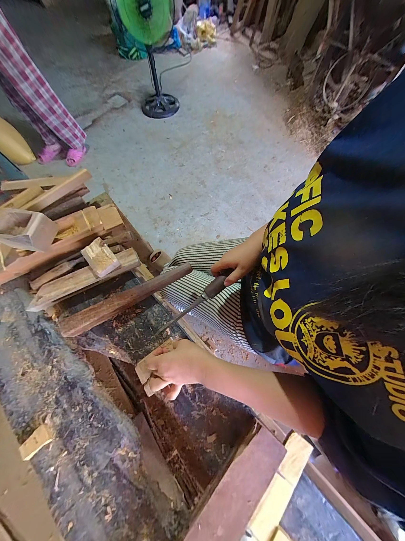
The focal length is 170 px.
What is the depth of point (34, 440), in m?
0.352
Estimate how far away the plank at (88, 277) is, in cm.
46.5
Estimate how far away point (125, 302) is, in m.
0.421
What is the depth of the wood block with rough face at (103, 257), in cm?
45.1
